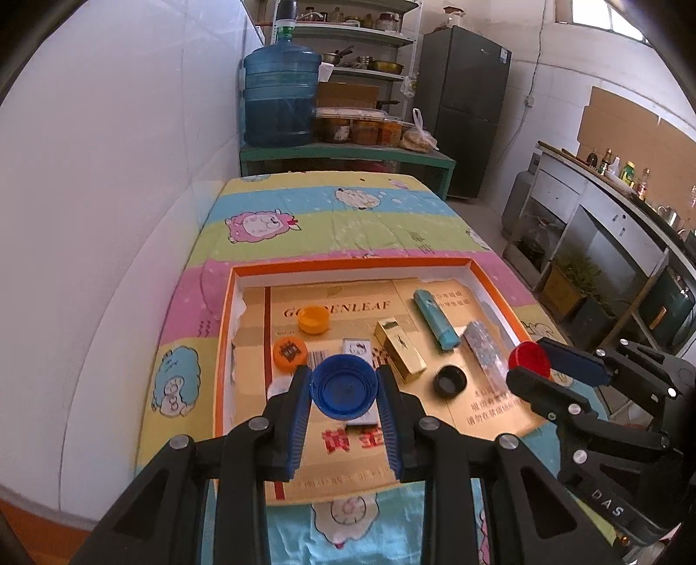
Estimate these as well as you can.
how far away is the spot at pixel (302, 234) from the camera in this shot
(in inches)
15.2 inches
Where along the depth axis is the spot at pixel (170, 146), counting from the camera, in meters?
0.252 meters
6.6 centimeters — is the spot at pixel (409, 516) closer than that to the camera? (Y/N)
N
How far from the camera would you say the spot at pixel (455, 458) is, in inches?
2.4 inches
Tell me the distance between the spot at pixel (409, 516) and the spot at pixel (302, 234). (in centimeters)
37.0 centimeters
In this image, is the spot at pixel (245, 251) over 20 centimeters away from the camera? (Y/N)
Y
